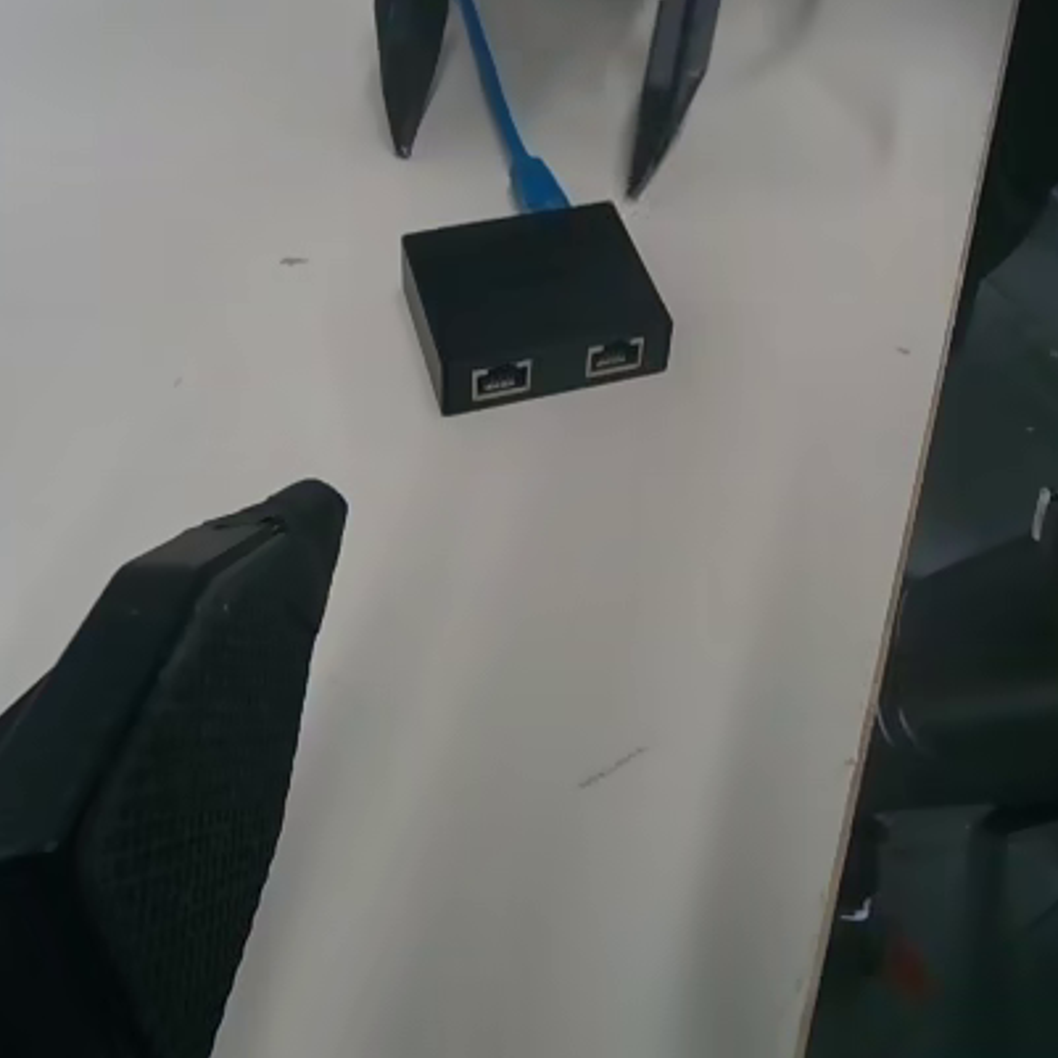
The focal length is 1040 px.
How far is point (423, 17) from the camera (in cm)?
28.4
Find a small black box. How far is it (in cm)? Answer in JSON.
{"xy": [539, 304], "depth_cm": 23.4}
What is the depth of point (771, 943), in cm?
17.6
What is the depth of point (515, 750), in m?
0.192
